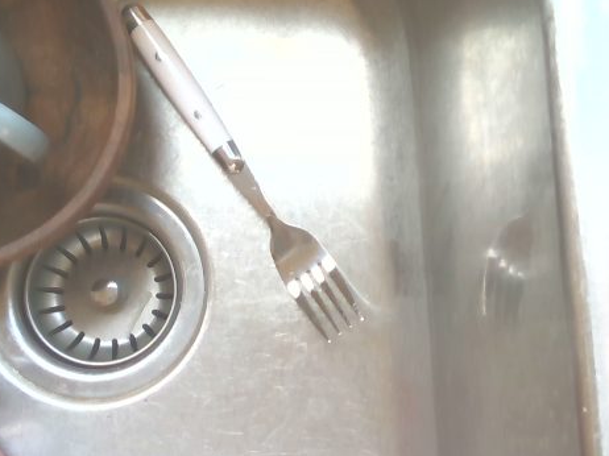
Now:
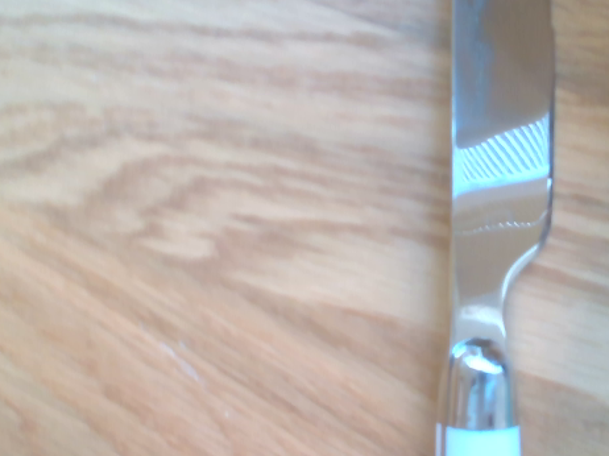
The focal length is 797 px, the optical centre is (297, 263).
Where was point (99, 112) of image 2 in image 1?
out of view
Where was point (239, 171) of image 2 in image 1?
out of view
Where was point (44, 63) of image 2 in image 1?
out of view
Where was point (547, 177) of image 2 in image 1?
out of view
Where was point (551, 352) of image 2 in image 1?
out of view
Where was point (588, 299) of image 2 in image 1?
out of view
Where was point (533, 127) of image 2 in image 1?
out of view
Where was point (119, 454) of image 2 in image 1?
out of view
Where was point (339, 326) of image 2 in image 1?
out of view
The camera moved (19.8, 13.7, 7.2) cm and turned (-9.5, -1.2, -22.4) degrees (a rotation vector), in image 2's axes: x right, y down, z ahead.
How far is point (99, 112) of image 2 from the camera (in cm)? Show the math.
Match in image 1: out of view, so can't triangulate
Depth ≈ 15.4 cm
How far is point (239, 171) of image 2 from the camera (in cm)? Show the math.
Match in image 1: out of view, so can't triangulate
Depth ≈ 15.4 cm
